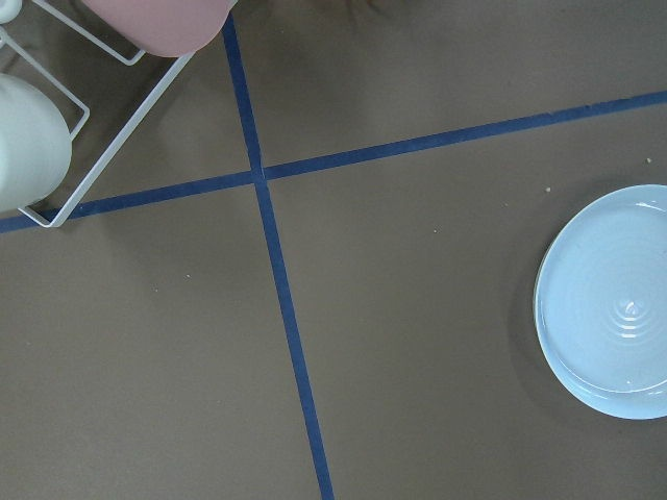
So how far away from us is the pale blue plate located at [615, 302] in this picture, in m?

Approximately 0.395 meters.

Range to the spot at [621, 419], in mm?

Approximately 408 millimeters.

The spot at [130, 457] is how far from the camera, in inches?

Approximately 14.3 inches.

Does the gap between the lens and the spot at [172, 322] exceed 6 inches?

Yes.

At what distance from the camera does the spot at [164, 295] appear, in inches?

Approximately 14.1 inches.

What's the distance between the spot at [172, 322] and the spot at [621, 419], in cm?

Approximately 37.7 centimeters.

